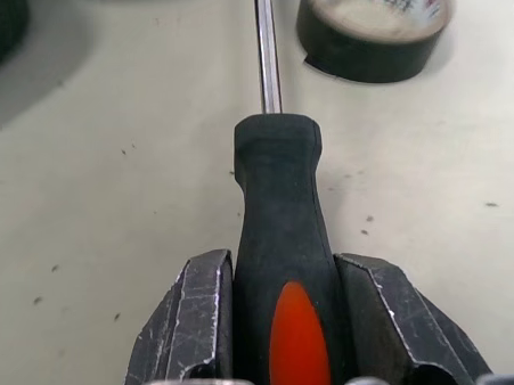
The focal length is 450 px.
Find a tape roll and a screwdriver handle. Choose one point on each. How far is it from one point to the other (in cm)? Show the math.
Tape roll: pixel (374, 22), depth ≈ 14.7 cm
Screwdriver handle: pixel (283, 222), depth ≈ 9.4 cm
Gap across the image ≈ 7.7 cm
Depth gap = 14.7 - 9.4 = 5.3 cm
Total distance = √(gap across the image² + depth gap²) = √(7.7² + 5.3²) = 9.3 cm
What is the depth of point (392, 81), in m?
0.150
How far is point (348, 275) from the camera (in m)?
0.090
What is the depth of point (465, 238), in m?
0.123
